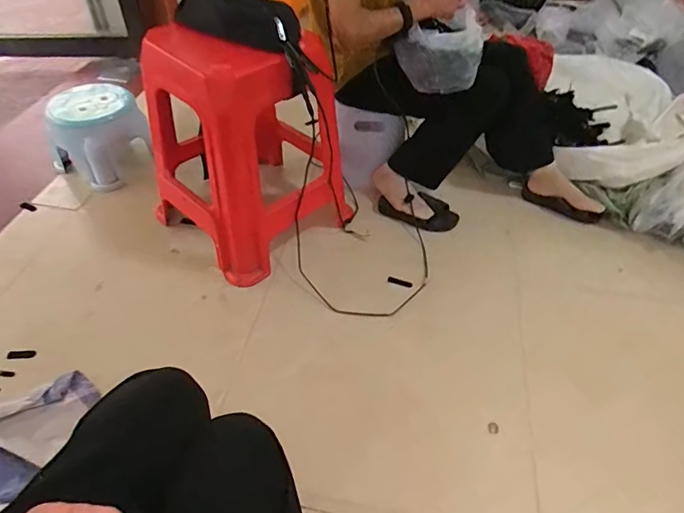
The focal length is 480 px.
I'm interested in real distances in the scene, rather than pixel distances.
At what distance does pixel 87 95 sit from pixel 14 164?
0.342 meters

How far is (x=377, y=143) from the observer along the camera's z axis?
1307mm

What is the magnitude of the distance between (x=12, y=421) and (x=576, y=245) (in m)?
1.300

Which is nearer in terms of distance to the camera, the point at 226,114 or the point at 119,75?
the point at 226,114

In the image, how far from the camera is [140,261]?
45.43 inches

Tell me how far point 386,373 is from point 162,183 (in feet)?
2.149

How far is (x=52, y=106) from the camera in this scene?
3.727ft

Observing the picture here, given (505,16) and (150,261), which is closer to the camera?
(150,261)

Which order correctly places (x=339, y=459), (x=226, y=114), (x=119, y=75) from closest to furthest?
(x=339, y=459) < (x=226, y=114) < (x=119, y=75)

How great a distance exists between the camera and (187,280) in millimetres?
1092

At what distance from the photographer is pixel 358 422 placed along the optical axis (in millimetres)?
909

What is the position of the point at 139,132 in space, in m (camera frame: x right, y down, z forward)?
(-0.525, -0.321, 1.232)

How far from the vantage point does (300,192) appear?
111.1cm

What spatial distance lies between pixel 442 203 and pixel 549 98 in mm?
405

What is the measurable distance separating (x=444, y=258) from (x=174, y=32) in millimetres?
791

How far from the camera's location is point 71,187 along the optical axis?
4.044 ft

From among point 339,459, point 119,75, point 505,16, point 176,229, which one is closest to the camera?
point 339,459

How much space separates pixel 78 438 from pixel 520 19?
2508 millimetres

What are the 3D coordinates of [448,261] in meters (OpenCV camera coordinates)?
(0.268, 0.011, 1.195)

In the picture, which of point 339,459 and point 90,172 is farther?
point 90,172

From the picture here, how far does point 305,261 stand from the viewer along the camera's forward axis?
44.39 inches

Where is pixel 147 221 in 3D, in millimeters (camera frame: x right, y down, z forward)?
(-496, -90, 1213)

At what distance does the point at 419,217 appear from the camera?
4.123ft
